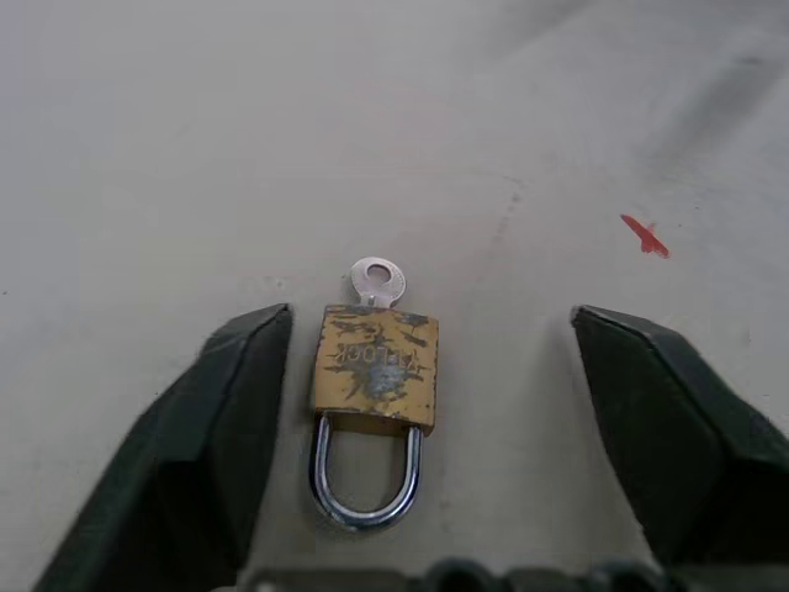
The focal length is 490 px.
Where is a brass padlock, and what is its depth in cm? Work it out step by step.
Pixel: (376, 363)
Edges: (315, 391), (434, 397)
Apparent size = √((434 − 315)² + (397 − 391)²) = 119 px
Physical size ≈ 2.2 cm
Depth = focal length × physical size / apparent size = 490 × 2.2 / 119 = 9.1 cm
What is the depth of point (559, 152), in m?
0.143
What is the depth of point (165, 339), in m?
0.098
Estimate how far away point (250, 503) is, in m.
0.074
